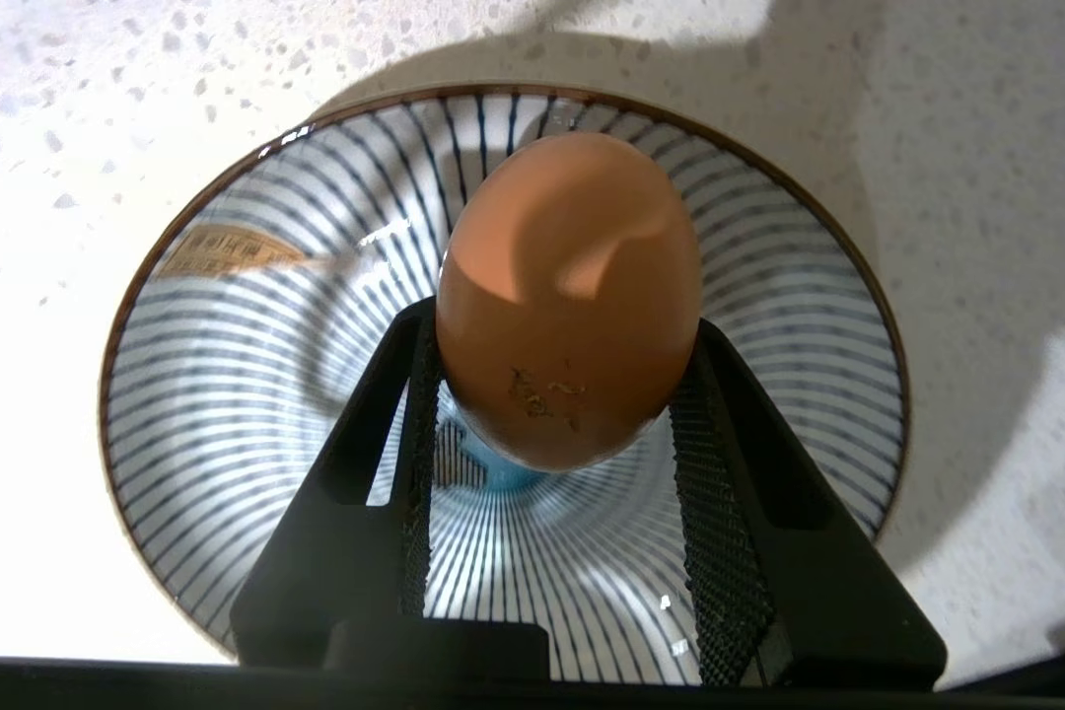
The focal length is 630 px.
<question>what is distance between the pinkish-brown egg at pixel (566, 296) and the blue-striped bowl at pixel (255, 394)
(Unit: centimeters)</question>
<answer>roughly 10.2 cm</answer>
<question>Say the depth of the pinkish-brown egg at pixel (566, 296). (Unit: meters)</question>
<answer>It's about 0.093 m away.</answer>
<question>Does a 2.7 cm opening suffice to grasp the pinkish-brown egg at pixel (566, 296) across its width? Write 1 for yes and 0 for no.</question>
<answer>0</answer>
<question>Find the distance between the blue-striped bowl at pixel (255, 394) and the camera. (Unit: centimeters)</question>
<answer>I'd estimate 16.3 cm.</answer>
